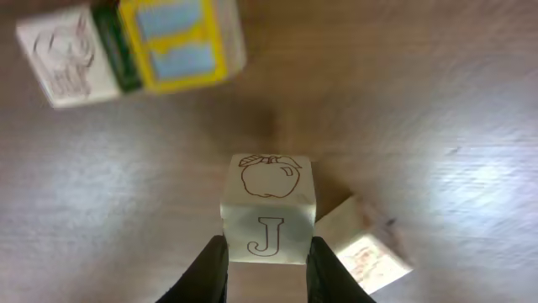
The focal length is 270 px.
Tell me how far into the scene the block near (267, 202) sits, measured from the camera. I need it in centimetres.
8.2 centimetres or so.

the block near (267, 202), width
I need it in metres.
The block near (267, 202): about 0.029 metres.

